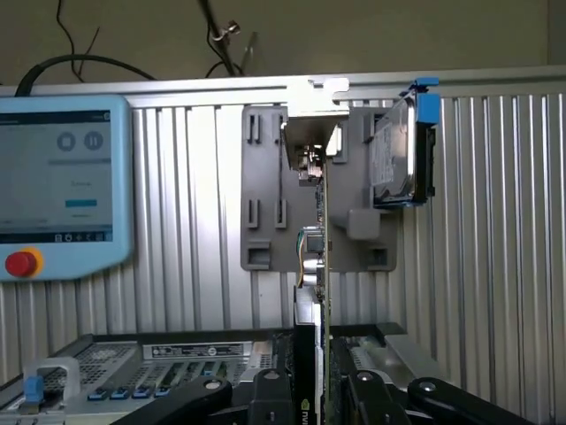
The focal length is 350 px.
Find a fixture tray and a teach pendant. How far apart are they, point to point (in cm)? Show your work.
Fixture tray: at (264, 220), depth ≈ 46.0 cm
Teach pendant: at (62, 177), depth ≈ 43.2 cm
Difference across the image ≈ 25.8 cm
Depth difference = 46.0 − 43.2 = 2.8 cm
Total distance = √(difference across the image² + depth difference²) = √(25.8² + 2.8²) = 26.0 cm
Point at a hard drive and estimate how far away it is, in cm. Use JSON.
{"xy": [398, 150], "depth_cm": 34.3}
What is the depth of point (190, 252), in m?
0.466
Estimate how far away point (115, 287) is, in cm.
46.6
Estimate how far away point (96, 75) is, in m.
1.298
